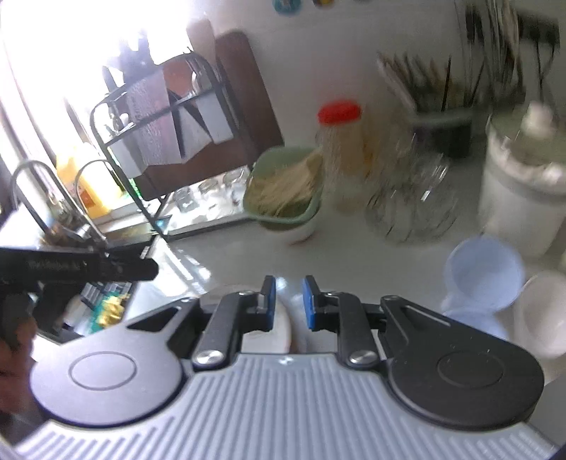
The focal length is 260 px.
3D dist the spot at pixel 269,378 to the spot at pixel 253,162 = 508 mm
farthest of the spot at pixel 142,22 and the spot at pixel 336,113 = the spot at pixel 336,113
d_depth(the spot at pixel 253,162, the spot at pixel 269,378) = 480 mm
